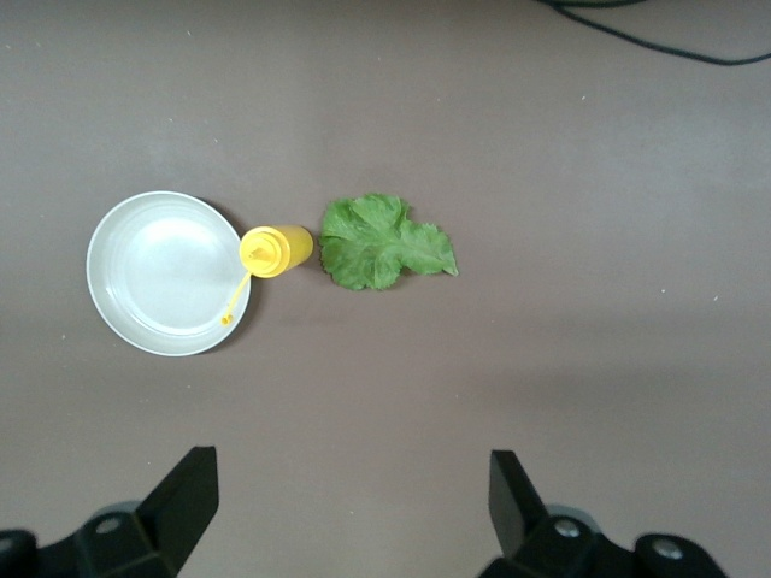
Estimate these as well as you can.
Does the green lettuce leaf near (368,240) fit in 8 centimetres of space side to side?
No
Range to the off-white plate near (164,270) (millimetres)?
569 millimetres
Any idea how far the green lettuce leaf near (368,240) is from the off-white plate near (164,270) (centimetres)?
25.5 centimetres
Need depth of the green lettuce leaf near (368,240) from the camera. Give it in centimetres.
54.3 centimetres
